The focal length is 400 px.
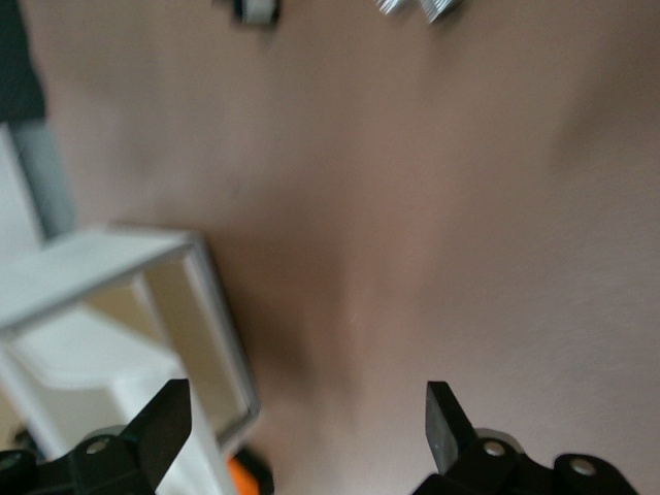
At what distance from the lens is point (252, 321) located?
0.49 meters

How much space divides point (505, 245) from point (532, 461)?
160 millimetres

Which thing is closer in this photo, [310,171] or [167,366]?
[310,171]

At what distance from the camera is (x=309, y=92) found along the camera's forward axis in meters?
0.30

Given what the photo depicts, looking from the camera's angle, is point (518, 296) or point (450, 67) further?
point (518, 296)

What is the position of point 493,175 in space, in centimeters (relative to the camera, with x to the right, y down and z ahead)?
(9.5, -4.5, 23.5)

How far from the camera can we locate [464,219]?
0.26 m

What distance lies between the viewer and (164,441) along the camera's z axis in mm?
128

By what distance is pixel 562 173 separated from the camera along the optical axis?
0.694ft

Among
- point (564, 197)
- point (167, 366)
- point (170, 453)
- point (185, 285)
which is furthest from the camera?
point (185, 285)

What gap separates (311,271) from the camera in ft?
1.25

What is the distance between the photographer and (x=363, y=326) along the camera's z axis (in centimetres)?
36.1

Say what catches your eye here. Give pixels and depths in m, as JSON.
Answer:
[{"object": "cabinet", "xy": [113, 268], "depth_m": 0.426}]

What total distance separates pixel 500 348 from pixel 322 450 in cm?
31.8

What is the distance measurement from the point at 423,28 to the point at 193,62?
0.24 metres

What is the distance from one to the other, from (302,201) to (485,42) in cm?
19.0

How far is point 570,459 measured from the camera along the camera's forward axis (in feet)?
0.33

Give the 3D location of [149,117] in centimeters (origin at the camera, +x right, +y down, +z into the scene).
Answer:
(-21.9, -16.0, 47.1)
